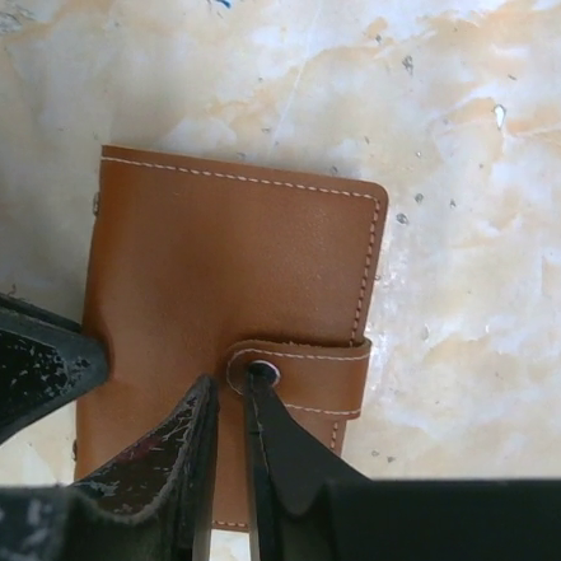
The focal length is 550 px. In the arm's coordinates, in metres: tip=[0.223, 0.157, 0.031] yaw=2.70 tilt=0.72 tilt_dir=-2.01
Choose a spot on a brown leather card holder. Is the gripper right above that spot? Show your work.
Brown leather card holder: at (229, 285)
Going straight down, the gripper lands at: (232, 382)
Error right in the image ~ -0.002 m
Error up in the image ~ 0.027 m
Image right, in the arm's axes = (cos(yaw), sin(yaw)) = (cos(2.70), sin(2.70)) = (-0.904, 0.427)
Image up, in the arm's axes = (-sin(yaw), cos(yaw)) = (-0.427, -0.904)
Move = error right * image right + error up * image up = -0.002 * (-0.904, 0.427) + 0.027 * (-0.427, -0.904) = (-0.010, -0.025) m
New position = tip + move = (0.223, 0.157) + (-0.010, -0.025) = (0.213, 0.132) m
Distance to move = sqrt((-0.010)**2 + (-0.025)**2) = 0.027 m
Lined up (within 0.02 m)? 0.027 >= 0.02, so no
